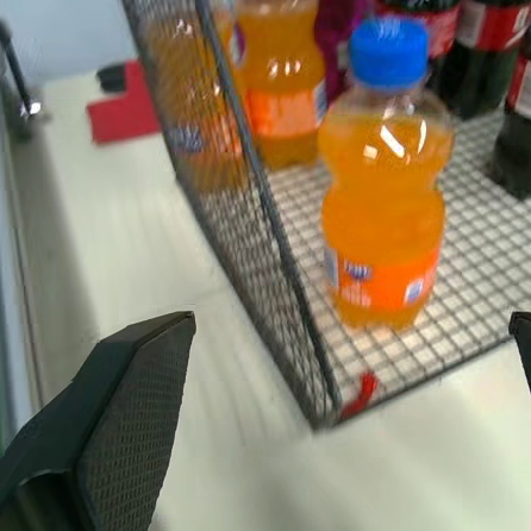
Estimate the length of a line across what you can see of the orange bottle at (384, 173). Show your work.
Real span ≈ 4.7 cm
Endpoints: (331, 173), (438, 173)
Span in the image = 438 - 331 = 107 px
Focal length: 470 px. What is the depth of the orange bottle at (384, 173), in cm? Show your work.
Distance = focal length × real span / span in the image = 470 × 4.7 / 107 = 20.6 cm
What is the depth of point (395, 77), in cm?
17.4
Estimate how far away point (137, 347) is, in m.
0.08
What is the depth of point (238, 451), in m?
0.24
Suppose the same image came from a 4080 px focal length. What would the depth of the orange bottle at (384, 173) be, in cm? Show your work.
Distance = focal length × real span / span in the image = 4080 × 4.7 / 107 = 179.2 cm
